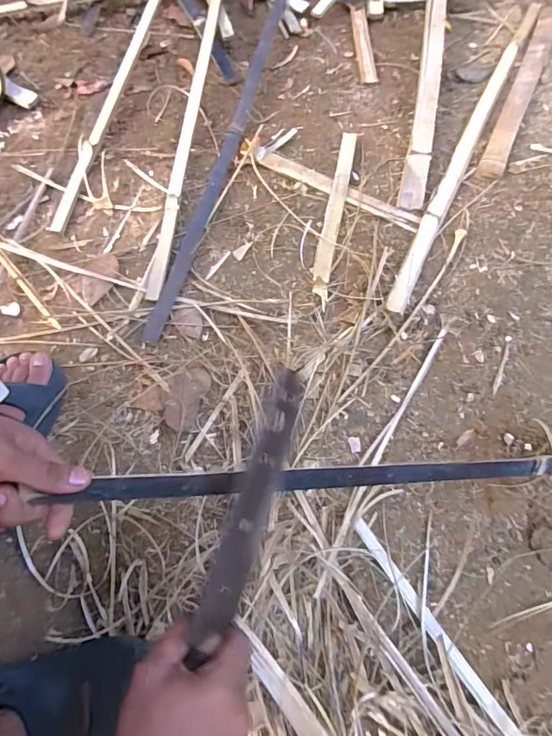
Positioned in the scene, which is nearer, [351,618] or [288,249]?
[351,618]

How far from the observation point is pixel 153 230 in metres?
0.708

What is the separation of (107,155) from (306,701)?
0.837 metres

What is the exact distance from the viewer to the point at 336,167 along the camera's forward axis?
759 mm

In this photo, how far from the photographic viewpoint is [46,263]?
26.30 inches

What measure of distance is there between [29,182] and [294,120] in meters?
0.492

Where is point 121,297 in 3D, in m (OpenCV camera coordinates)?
(-0.237, -0.110, 0.672)

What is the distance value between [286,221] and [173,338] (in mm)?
272

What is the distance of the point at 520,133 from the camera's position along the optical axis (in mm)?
799

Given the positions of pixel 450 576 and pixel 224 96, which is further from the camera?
pixel 224 96

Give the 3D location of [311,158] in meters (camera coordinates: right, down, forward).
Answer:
(0.064, -0.384, 0.778)

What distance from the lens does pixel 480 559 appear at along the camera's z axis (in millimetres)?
570

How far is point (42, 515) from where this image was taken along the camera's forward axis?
335 millimetres

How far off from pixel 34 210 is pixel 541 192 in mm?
866

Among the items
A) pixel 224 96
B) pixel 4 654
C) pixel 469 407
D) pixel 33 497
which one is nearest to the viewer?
pixel 33 497

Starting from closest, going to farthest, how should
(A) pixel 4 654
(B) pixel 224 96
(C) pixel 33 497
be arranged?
(C) pixel 33 497, (A) pixel 4 654, (B) pixel 224 96

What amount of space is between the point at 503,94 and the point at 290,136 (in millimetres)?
429

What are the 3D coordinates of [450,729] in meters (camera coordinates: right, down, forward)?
(0.182, 0.372, 0.505)

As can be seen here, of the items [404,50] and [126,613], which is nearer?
[126,613]

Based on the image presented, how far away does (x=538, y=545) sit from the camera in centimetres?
56.9

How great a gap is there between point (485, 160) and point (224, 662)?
2.722 feet

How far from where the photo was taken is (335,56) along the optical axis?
0.870m

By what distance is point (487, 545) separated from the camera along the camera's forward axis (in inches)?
22.63
